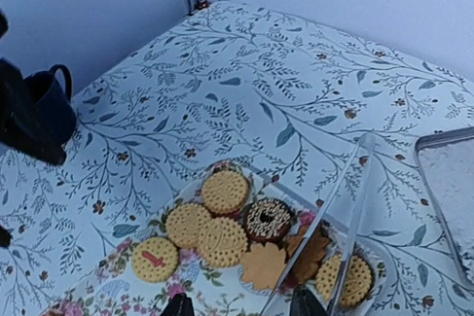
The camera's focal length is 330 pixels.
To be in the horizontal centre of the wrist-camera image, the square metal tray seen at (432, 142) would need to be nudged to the left.
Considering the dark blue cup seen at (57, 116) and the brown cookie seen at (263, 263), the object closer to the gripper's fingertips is the brown cookie.
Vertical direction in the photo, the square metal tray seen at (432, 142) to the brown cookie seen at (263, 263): down.
